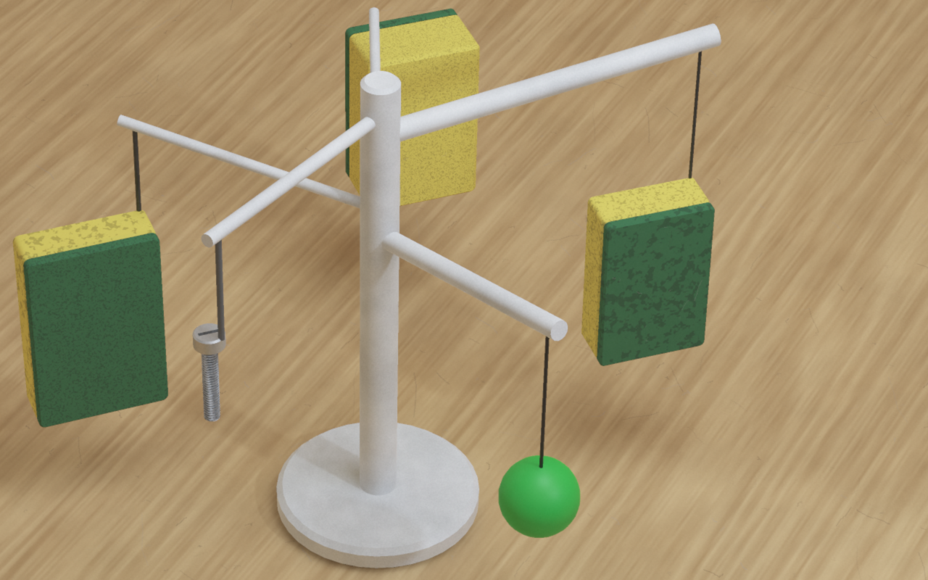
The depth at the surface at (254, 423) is 5.6 ft.
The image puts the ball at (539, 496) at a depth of 4.9 ft.
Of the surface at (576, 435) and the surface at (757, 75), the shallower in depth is the surface at (576, 435).
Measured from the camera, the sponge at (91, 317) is 5.1 ft away.
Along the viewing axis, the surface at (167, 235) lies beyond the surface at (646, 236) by 0.9 ft.
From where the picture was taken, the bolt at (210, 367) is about 4.8 ft away.
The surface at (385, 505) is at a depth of 5.3 ft.
